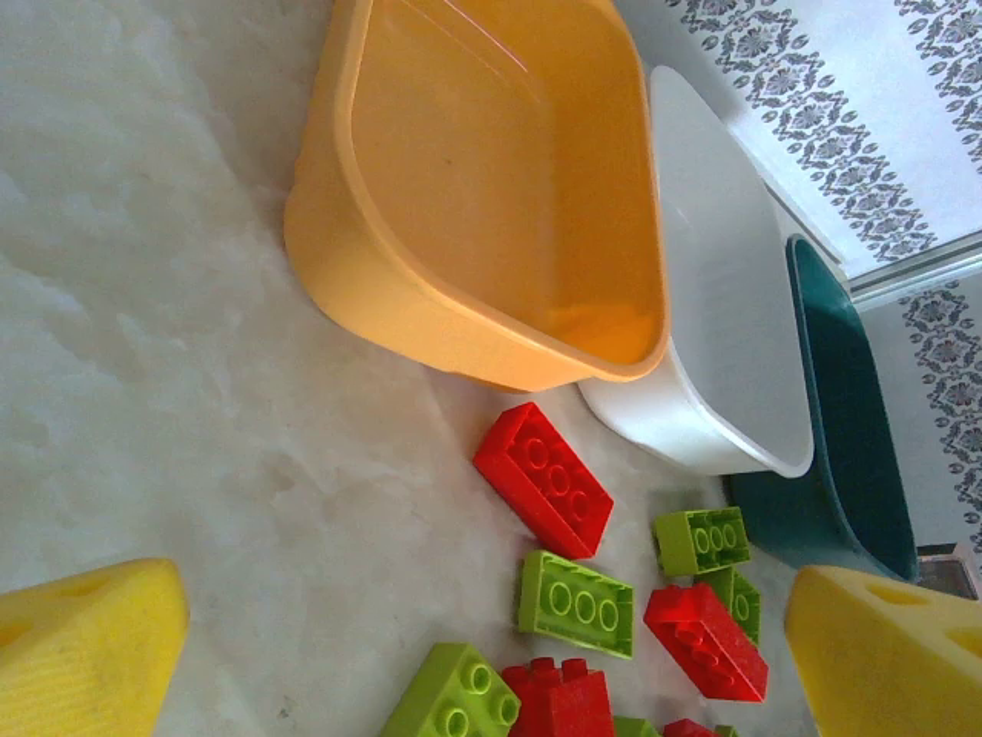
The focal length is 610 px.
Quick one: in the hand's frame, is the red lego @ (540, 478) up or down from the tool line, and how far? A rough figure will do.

down 8 centimeters

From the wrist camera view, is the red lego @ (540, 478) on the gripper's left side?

no

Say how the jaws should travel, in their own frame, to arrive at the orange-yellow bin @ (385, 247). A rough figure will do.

left 3 centimeters, up 3 centimeters and forward 10 centimeters

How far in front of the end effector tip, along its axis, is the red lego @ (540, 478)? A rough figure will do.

about 14 centimeters

